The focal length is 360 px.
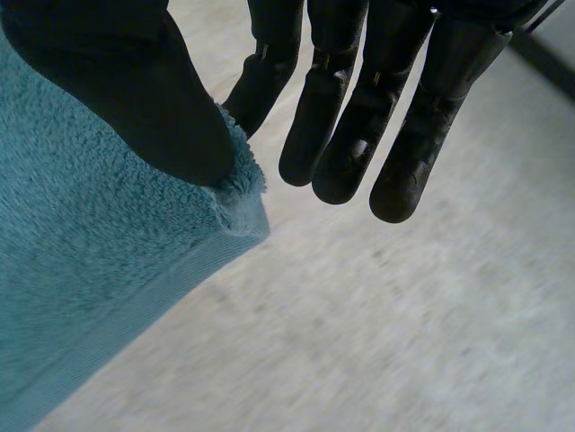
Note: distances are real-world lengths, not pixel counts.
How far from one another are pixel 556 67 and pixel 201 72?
1.071 meters

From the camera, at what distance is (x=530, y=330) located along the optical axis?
2.439ft

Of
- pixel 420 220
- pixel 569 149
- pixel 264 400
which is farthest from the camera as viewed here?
pixel 569 149

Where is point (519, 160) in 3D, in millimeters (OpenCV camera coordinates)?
(639, -142, 952)

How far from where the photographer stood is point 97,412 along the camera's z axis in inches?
18.87

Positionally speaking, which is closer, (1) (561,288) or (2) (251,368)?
(2) (251,368)

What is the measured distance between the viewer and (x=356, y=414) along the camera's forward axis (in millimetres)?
575

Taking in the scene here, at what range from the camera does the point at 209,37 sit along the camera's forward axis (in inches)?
31.62

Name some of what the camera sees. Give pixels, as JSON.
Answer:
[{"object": "towel", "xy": [91, 271]}]

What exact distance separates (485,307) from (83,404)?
745mm

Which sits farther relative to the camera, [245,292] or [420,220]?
[420,220]

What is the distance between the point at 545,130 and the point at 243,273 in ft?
3.331

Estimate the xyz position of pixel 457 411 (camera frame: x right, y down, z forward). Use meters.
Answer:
(0.311, 0.355, 0.628)

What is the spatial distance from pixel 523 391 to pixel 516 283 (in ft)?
0.725

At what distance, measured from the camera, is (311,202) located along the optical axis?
2.350 feet

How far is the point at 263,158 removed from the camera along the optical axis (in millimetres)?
721

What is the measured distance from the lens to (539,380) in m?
0.702

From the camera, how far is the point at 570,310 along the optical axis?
795 millimetres
